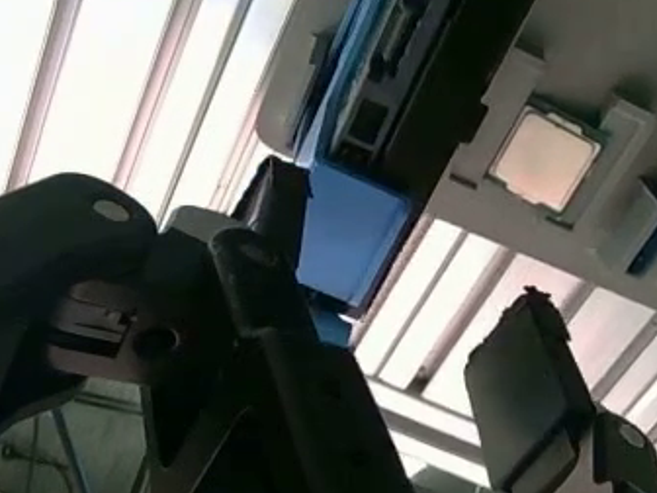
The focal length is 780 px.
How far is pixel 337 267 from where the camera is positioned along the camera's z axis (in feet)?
0.53

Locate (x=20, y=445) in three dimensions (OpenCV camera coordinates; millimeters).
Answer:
(-584, 377, 1459)

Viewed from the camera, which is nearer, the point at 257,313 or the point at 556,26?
the point at 257,313

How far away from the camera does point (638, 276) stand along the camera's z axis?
0.30 m

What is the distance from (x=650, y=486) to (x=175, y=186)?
0.26 m

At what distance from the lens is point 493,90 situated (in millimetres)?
288

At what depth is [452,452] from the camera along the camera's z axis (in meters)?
0.39

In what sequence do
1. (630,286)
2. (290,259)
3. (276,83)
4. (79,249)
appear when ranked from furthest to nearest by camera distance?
1. (630,286)
2. (276,83)
3. (290,259)
4. (79,249)

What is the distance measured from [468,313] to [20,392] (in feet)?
0.91

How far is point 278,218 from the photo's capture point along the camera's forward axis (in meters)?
0.13

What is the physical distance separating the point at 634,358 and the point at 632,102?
0.13 m

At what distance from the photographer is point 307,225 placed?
6.18 inches

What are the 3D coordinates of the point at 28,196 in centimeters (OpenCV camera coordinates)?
(-3.7, -0.6, 9.9)

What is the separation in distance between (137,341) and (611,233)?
25.3 cm

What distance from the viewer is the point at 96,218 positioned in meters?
0.10

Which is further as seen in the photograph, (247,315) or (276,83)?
(276,83)

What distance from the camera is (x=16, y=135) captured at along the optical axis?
326 mm

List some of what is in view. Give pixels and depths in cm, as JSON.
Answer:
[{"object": "disk", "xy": [352, 227], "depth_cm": 15.7}, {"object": "processor chip", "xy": [542, 159], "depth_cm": 29.8}]
